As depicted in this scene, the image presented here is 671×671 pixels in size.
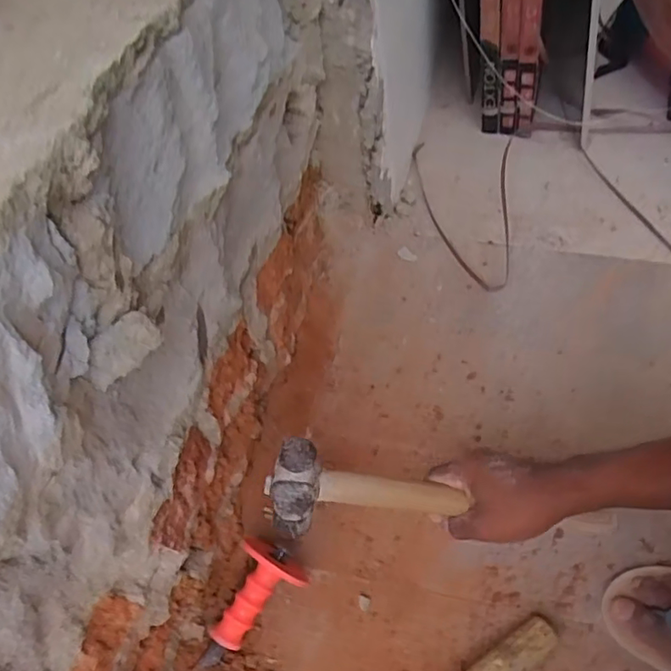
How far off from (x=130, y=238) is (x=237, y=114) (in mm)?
165

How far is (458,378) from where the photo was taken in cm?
69.8

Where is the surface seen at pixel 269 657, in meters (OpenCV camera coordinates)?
(-0.065, 0.322, 0.568)

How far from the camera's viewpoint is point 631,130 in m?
0.906

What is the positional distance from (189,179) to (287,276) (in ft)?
0.829

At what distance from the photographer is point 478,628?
549mm

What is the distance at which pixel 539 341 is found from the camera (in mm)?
704

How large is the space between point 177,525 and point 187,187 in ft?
0.911

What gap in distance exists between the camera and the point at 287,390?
2.316 ft

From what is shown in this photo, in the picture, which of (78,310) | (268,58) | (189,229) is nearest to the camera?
(78,310)

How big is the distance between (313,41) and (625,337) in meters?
0.484

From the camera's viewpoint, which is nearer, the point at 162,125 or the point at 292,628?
the point at 162,125

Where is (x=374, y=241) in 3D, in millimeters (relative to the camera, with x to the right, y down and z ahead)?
(56, -127, 818)

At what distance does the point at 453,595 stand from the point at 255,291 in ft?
1.214

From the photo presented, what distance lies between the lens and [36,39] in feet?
1.253

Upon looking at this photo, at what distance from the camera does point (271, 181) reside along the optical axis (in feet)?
1.975

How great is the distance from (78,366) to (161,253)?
0.105 m

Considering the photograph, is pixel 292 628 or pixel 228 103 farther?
pixel 292 628

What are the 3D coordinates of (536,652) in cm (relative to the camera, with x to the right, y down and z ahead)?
(18.4, 29.1, 49.9)

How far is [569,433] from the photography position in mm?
640

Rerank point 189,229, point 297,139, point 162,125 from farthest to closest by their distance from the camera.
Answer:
point 297,139 > point 189,229 > point 162,125

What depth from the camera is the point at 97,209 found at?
349 mm
